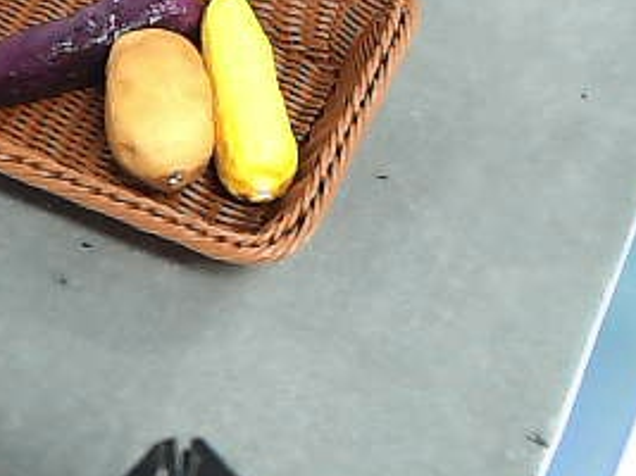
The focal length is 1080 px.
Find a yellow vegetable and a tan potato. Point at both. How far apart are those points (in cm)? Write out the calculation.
Yellow vegetable: pixel (253, 146), depth ≈ 54.5 cm
Tan potato: pixel (158, 101), depth ≈ 54.4 cm
Gap across the image ≈ 5.3 cm
Depth gap = 54.5 − 54.4 = 0.1 cm
Distance = √(gap across the image² + depth gap²) = √(5.3² + 0.1²) = 5.3 cm
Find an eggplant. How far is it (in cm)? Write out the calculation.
Location: (53, 58)
Edges: (44, 24), (70, 88)
Size in pixels = √((70 − 44)² + (88 − 24)²) = 69 px
Real size ≈ 3.7 cm
Depth = focal length × real size ÷ size in pixels = 1080 × 3.7 ÷ 69 = 57.9 cm
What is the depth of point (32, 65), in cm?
58.4
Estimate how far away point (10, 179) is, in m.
0.60
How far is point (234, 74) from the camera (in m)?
0.56
